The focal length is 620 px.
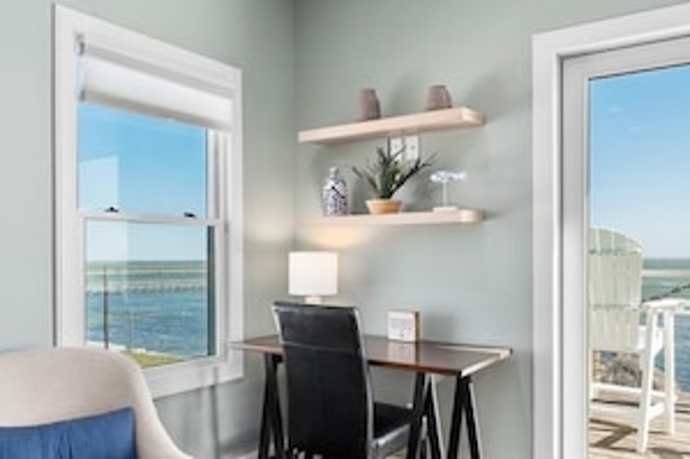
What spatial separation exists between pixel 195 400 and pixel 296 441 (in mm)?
602

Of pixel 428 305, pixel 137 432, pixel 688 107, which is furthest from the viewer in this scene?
pixel 428 305

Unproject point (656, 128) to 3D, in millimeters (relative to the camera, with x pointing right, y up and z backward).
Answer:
(1320, 422, -2716)

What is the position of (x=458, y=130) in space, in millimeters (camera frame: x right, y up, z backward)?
(548, 473, -3088)

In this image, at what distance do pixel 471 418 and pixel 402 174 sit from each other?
1.26 metres

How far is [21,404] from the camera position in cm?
206

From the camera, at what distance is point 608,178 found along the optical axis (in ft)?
9.20

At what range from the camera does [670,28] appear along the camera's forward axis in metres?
2.59

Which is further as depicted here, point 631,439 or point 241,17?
point 241,17

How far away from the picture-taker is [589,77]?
2.85 meters

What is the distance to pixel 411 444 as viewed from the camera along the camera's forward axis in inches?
98.9

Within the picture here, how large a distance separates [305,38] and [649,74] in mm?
1840

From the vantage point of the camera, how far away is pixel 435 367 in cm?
243

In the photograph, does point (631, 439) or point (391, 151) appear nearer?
point (631, 439)

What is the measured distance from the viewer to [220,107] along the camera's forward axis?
126 inches

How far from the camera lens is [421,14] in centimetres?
322

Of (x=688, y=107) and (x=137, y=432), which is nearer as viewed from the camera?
(x=137, y=432)

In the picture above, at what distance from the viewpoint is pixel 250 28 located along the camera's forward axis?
340cm

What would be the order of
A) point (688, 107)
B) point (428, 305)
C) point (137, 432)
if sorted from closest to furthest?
1. point (137, 432)
2. point (688, 107)
3. point (428, 305)

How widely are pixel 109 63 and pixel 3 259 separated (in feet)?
3.11

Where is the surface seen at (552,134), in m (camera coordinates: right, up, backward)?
(0.92, 0.41, -2.82)

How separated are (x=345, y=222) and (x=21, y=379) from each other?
1712mm

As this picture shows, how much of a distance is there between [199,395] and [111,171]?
115cm
